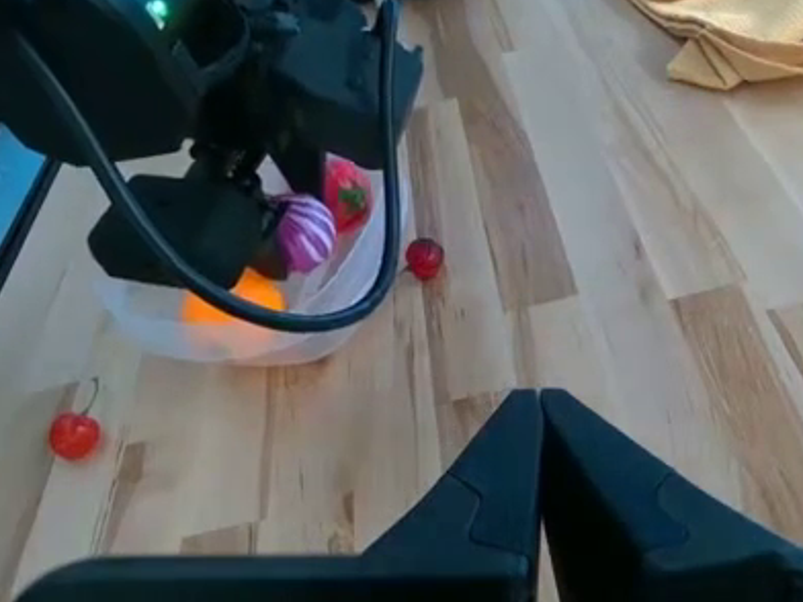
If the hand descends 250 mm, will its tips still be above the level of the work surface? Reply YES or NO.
NO
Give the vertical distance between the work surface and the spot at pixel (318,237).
110 mm
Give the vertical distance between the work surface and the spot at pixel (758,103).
0 mm
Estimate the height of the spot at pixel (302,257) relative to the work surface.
106 mm
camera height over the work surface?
284 mm
